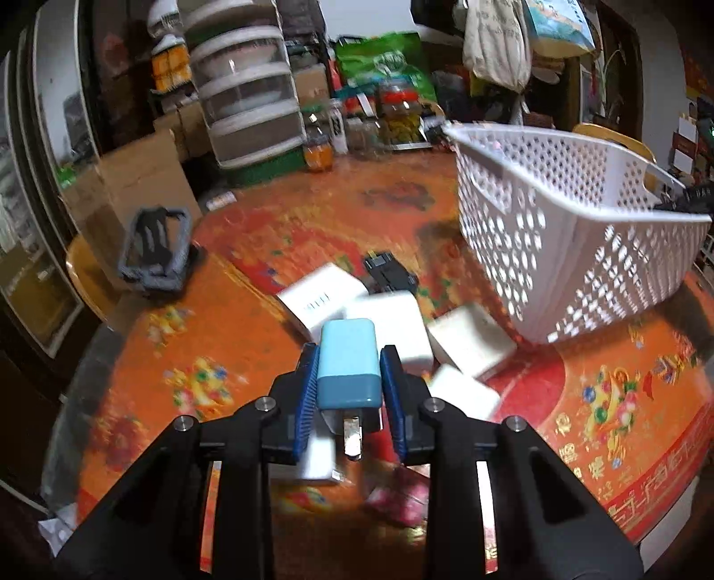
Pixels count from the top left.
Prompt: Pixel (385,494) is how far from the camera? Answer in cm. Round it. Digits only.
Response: 12

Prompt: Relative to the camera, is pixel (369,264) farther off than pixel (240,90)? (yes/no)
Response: No.

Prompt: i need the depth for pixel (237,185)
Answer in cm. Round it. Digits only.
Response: 61

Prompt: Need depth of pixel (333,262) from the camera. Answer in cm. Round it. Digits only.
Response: 31

